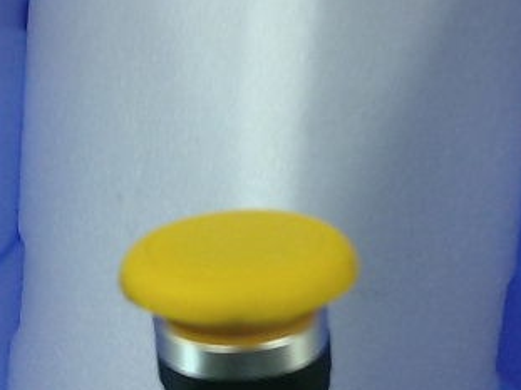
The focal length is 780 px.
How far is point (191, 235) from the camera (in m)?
0.148
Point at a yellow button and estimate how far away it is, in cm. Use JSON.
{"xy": [248, 271], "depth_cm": 13.4}
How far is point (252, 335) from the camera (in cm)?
12.9
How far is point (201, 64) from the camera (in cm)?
26.4
